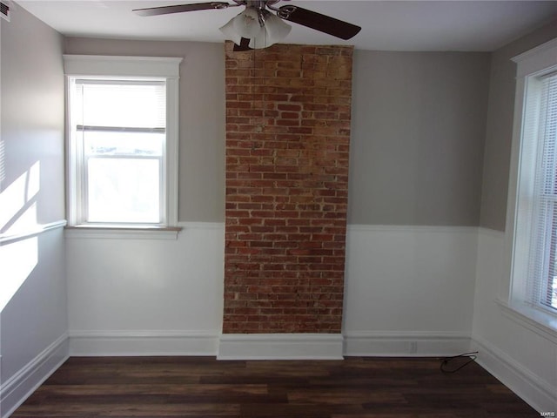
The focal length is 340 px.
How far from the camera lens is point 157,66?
9.24 ft

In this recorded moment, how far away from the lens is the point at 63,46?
9.11ft

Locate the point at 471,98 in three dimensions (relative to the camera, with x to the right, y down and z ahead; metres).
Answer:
(1.66, -0.95, 2.96)

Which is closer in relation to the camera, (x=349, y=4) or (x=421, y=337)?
(x=349, y=4)

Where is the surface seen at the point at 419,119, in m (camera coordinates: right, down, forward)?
(1.22, -0.77, 2.96)

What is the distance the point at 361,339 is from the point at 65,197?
281cm

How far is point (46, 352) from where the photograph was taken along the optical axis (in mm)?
2598

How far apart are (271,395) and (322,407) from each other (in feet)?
1.21

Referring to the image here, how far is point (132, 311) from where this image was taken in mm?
2961

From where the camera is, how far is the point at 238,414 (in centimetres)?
226

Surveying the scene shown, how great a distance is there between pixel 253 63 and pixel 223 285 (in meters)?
1.87

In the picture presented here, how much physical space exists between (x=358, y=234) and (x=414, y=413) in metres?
1.37

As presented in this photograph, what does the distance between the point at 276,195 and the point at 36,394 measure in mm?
2241

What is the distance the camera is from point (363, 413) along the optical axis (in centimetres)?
230

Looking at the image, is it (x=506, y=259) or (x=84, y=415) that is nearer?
(x=84, y=415)

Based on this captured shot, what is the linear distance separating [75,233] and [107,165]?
0.63 m

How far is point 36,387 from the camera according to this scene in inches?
97.3

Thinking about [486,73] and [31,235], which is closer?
[31,235]

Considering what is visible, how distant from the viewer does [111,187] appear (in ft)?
9.70

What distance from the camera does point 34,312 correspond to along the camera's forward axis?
247 cm

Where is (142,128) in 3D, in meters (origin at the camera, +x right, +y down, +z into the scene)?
(-1.16, -0.68, 2.91)
